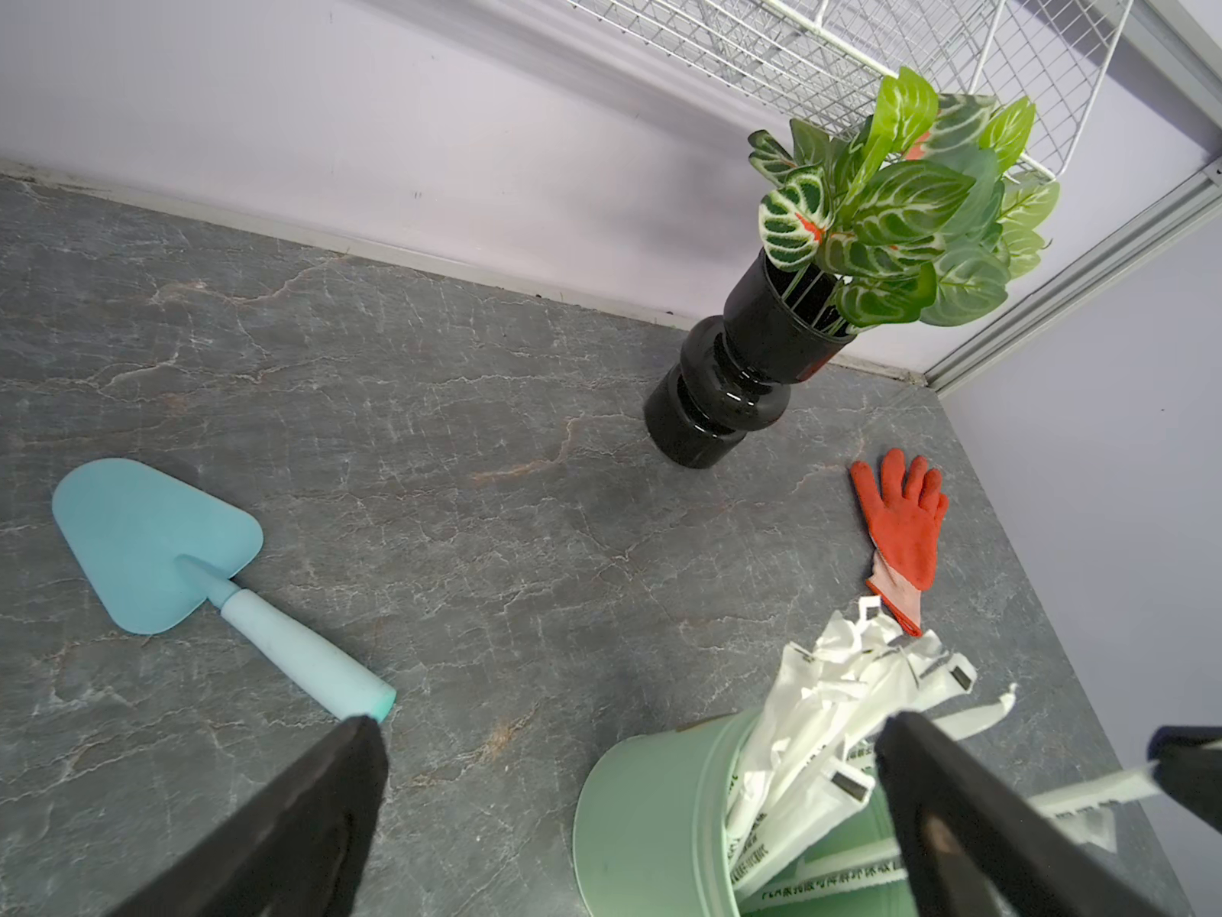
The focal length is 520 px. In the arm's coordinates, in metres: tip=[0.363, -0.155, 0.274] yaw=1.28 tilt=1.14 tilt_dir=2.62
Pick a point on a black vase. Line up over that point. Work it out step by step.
Black vase: at (755, 348)
Going straight down, the gripper lands at: (418, 810)
Offset right in the image ≈ 0.156 m
Offset up in the image ≈ 0.256 m
Image right, in the arm's axes = (cos(yaw), sin(yaw)) = (cos(1.28), sin(1.28)) = (0.287, 0.958)
Image up, in the arm's axes = (-sin(yaw), cos(yaw)) = (-0.958, 0.287)
Move = offset right × image right + offset up × image up = 0.156 × (0.287, 0.958) + 0.256 × (-0.958, 0.287) = (-0.200, 0.223) m
Goal = tip + move = (0.363, -0.155) + (-0.200, 0.223) = (0.163, 0.068) m
Distance to move = √((-0.200)² + 0.223²) = 0.300 m
Lined up before the move (within 0.02 m)? 0.300 ≥ 0.02, so no
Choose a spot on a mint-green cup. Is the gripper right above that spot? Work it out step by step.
Mint-green cup: at (653, 797)
Going straight down, the gripper lands at: (418, 810)
Offset right in the image ≈ 0.092 m
Offset up in the image ≈ 0.003 m
Image right, in the arm's axes = (cos(yaw), sin(yaw)) = (cos(1.28), sin(1.28)) = (0.287, 0.958)
Image up, in the arm's axes = (-sin(yaw), cos(yaw)) = (-0.958, 0.287)
Move = offset right × image right + offset up × image up = 0.092 × (0.287, 0.958) + 0.003 × (-0.958, 0.287) = (0.024, 0.089) m
Goal = tip + move = (0.363, -0.155) + (0.024, 0.089) = (0.387, -0.066) m
Distance to move = √(0.024² + 0.089²) = 0.092 m
Lined up (within 0.02 m)? 0.092 ≥ 0.02, so no
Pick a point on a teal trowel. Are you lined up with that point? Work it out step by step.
Teal trowel: at (160, 542)
Going straight down, the gripper lands at: (418, 810)
Offset right in the image ≈ -0.162 m
Offset up in the image ≈ 0.112 m
Image right, in the arm's axes = (cos(yaw), sin(yaw)) = (cos(1.28), sin(1.28)) = (0.287, 0.958)
Image up, in the arm's axes = (-sin(yaw), cos(yaw)) = (-0.958, 0.287)
Move = offset right × image right + offset up × image up = -0.162 × (0.287, 0.958) + 0.112 × (-0.958, 0.287) = (-0.154, -0.123) m
Goal = tip + move = (0.363, -0.155) + (-0.154, -0.123) = (0.209, -0.278) m
Distance to move = √((-0.154)² + (-0.123)²) = 0.197 m
Lined up (within 0.02 m)? 0.197 ≥ 0.02, so no
